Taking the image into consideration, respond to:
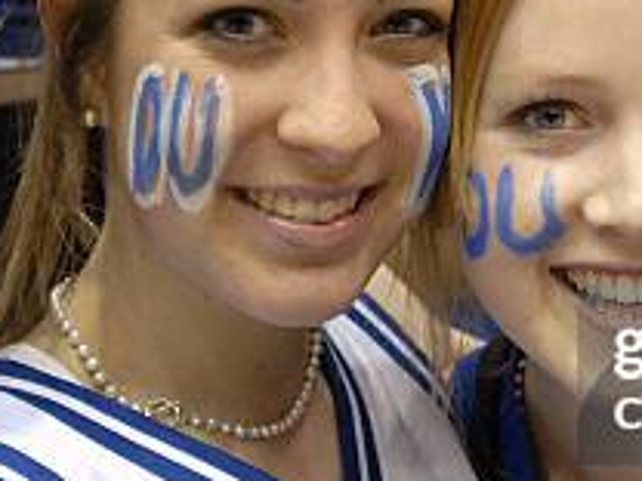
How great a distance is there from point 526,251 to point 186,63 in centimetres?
35

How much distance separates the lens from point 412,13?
186cm

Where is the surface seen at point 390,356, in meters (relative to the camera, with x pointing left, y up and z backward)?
(-0.07, -0.11, -2.16)

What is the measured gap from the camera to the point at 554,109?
193 centimetres

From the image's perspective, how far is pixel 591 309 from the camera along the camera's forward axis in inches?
76.4

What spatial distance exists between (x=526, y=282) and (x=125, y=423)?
379 mm

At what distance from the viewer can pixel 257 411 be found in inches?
77.0

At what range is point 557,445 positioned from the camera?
2.08 m

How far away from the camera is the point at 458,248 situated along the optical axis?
2.02 metres

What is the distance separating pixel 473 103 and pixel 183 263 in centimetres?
30

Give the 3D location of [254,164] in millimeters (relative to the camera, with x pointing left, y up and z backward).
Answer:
(55, 63, -1808)

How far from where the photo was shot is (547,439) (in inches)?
82.5

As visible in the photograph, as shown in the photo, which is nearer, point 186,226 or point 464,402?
point 186,226

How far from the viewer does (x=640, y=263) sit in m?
1.92

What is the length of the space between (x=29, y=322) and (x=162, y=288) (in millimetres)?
158

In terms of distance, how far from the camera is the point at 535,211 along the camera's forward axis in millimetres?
1914

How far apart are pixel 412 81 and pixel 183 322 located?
295 millimetres

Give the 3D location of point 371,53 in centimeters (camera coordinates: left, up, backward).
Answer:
(-4, 16, -183)

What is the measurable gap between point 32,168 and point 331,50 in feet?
1.24
